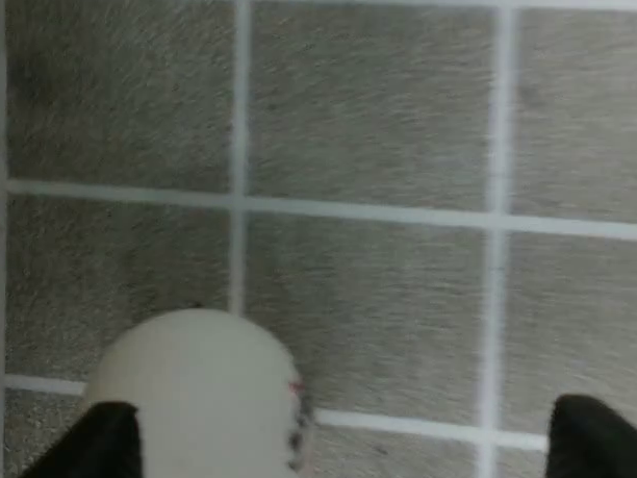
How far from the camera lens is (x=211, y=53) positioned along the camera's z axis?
179mm

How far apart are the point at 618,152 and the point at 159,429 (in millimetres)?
93

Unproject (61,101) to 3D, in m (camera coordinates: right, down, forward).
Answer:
(-0.050, -0.027, 0.185)

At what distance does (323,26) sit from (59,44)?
5.2cm

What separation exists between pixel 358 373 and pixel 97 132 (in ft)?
0.227

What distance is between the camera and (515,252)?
17.3cm

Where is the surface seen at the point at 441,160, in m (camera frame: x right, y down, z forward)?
(0.023, -0.014, 0.174)

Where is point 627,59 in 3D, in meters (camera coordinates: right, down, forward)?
(0.055, -0.032, 0.168)

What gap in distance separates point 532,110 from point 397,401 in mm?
60

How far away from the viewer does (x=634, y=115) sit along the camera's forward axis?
16.8 centimetres

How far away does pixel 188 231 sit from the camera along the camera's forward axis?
183 mm

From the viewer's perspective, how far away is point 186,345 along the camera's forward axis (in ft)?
0.497

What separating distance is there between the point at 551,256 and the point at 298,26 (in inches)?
2.49

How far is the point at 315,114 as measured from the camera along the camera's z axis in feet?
0.581

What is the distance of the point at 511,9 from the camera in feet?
0.558

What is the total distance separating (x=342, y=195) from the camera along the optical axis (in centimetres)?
17.8

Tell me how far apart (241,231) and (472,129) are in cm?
4.7

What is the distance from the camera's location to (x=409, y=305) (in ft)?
0.582
